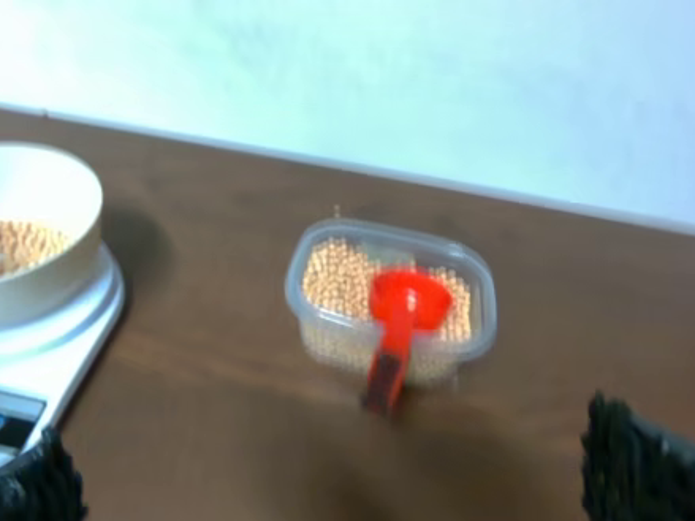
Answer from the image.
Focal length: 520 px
Q: Project the fingertip-to-red scoop vector onto the approach axis: how long is it?
A. 61 centimeters B. 28 centimeters
A: B
Q: Estimate the straight-line distance from the gripper tips to the bowl at (2, 181).
A. 44 centimeters B. 22 centimeters
A: A
Q: can u tell if the red scoop is left or right of gripper
A. right B. left
A: A
